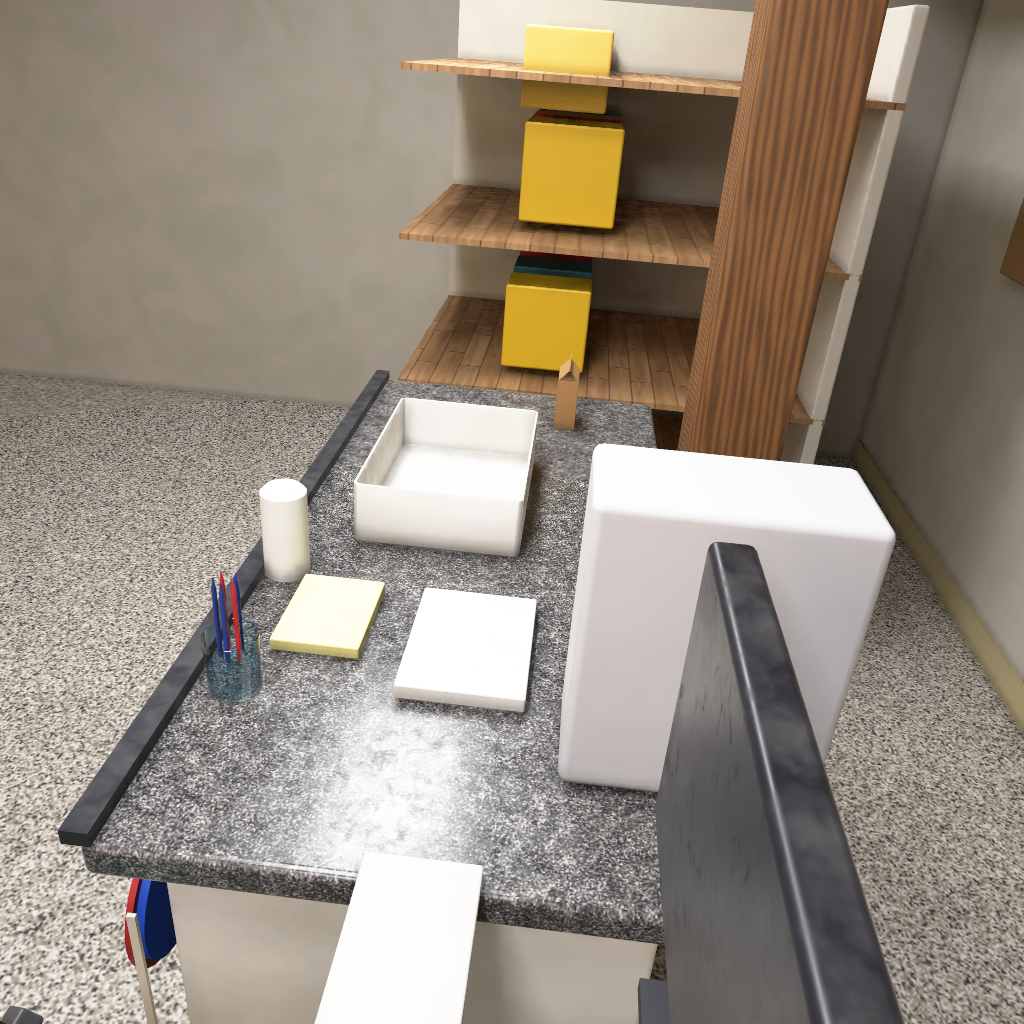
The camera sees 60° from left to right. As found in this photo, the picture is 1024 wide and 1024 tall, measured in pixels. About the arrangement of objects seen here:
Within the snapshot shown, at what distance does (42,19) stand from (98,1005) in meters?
4.649

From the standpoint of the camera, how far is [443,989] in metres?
1.007

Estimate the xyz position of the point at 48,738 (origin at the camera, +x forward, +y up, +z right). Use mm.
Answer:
(2762, -710, -1454)

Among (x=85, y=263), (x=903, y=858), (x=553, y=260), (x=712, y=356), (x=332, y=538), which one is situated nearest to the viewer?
(x=332, y=538)

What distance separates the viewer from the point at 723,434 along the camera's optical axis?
7.412ft

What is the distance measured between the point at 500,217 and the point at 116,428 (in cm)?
272.6

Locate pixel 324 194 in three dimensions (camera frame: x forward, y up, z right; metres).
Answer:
(4.788, 1.726, -1.019)

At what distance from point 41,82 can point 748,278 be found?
4.339m

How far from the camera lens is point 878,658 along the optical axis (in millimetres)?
3456

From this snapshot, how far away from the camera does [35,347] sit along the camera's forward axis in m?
5.357

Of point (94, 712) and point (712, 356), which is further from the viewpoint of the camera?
point (94, 712)

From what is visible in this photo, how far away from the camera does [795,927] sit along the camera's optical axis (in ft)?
1.642

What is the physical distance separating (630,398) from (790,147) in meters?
1.251

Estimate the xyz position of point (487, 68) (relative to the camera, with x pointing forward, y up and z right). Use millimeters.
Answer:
(2670, 1344, -74)

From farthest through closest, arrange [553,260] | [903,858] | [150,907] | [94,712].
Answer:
[553,260] → [94,712] → [903,858] → [150,907]

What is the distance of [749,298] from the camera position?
2094 millimetres

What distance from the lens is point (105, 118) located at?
470.5 centimetres

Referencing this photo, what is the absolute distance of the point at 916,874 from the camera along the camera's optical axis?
253.6 cm

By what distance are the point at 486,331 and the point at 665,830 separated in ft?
9.703

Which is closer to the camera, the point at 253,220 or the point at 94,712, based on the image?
the point at 94,712

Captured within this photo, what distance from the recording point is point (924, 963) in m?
2.284

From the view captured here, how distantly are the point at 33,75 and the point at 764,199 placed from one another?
4.369 meters

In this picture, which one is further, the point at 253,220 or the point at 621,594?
the point at 253,220
